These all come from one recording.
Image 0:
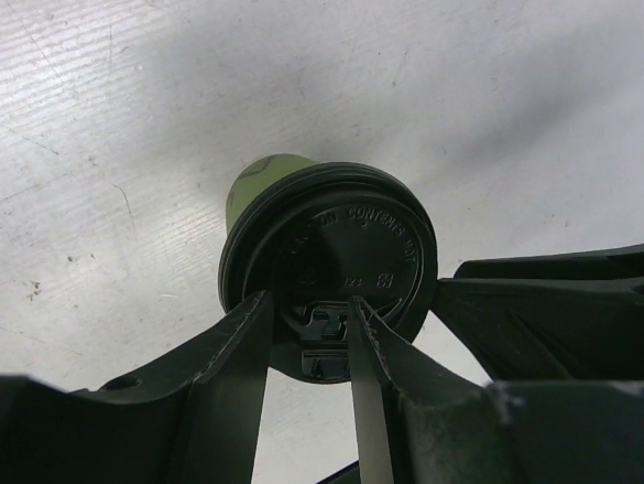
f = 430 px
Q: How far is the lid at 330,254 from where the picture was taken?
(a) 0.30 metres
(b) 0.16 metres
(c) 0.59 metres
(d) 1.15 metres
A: b
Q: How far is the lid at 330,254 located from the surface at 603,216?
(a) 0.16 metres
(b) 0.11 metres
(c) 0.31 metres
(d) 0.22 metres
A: c
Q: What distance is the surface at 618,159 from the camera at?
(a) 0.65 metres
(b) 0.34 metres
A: b
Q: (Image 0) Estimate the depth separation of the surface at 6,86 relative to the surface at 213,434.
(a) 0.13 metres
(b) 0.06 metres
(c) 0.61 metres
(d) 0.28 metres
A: a
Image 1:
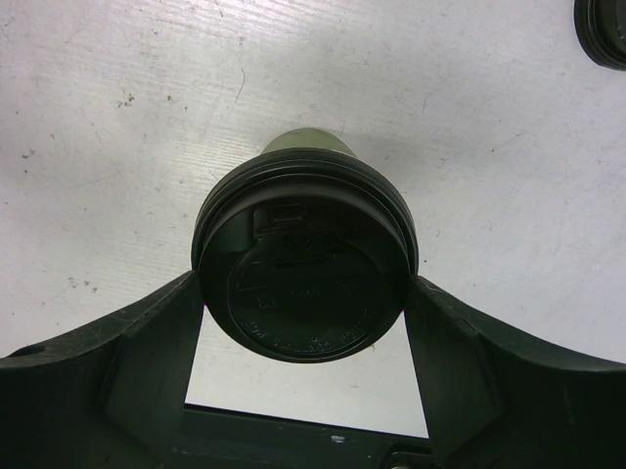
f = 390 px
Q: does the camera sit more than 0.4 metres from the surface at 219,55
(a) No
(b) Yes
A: a
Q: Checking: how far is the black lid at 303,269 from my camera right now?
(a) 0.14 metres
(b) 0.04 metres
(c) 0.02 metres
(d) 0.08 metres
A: a
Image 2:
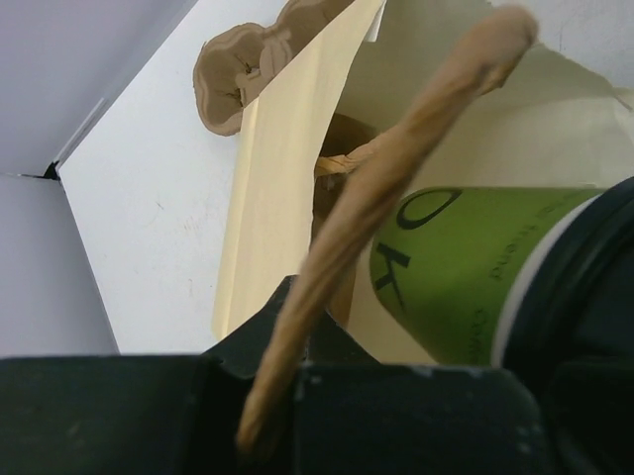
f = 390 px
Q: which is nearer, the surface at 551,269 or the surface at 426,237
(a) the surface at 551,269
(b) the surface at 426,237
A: a
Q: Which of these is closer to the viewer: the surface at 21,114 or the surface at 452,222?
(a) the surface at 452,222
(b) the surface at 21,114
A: a
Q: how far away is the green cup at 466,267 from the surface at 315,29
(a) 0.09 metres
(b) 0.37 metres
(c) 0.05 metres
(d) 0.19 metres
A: b
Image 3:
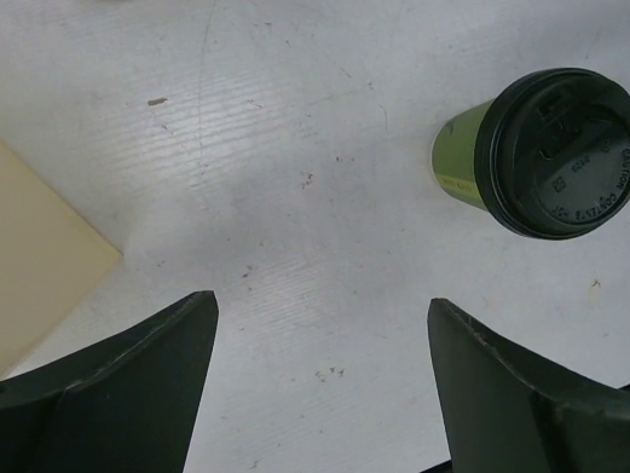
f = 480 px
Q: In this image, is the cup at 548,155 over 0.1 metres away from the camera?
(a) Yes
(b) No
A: a
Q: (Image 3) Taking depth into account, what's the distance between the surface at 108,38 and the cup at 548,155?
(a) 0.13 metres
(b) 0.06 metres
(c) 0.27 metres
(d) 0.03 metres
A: c
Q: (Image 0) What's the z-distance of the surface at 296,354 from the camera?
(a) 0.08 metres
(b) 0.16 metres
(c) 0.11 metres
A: b
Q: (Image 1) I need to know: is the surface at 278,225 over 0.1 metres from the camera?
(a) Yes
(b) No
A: a
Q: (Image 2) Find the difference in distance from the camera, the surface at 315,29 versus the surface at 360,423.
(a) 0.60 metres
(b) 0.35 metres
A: b
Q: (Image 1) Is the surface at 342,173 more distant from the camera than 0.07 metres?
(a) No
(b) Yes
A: b
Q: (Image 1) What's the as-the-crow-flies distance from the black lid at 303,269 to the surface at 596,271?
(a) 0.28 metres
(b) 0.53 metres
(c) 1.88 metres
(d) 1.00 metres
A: a
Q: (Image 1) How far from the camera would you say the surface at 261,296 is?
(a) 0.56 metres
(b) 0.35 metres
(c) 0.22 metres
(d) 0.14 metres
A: d
